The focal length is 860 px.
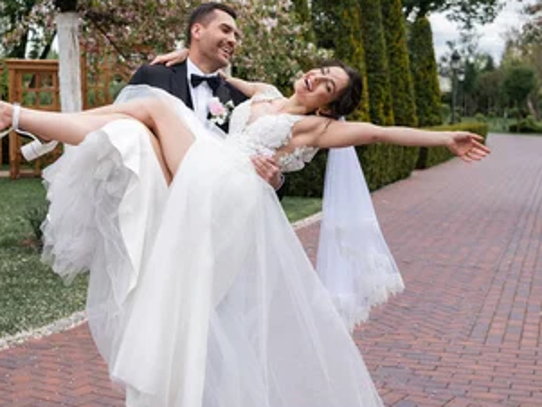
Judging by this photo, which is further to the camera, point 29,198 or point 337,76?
point 29,198

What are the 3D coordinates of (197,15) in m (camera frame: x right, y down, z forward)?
(-0.34, -0.86, 3.91)

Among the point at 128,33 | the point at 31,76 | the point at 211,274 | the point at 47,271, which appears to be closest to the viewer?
the point at 211,274

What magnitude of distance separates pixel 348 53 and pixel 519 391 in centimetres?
1251

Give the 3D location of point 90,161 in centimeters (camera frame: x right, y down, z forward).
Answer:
(-70, -17, 336)

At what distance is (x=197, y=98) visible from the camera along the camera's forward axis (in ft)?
13.0

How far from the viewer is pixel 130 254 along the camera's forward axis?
333 centimetres

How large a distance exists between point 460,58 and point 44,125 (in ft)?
187

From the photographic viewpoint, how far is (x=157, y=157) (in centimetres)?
347

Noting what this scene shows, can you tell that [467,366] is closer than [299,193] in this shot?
Yes

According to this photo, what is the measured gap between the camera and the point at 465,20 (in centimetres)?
4102

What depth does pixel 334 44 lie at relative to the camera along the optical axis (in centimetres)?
1717

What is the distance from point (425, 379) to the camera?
17.6ft

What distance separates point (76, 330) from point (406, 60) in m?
18.7

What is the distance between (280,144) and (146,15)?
273 inches

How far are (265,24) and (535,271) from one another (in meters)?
4.31

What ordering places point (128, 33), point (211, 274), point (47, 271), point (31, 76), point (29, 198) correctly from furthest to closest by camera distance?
point (31, 76) → point (29, 198) → point (128, 33) → point (47, 271) → point (211, 274)

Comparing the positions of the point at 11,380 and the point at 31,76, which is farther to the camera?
the point at 31,76

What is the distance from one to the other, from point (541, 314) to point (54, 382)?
163 inches

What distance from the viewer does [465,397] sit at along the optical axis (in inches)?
198

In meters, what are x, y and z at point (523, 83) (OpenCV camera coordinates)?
(15.59, -7.41, 53.15)

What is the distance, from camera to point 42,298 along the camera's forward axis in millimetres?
7525

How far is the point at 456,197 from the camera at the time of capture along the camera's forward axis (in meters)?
16.5
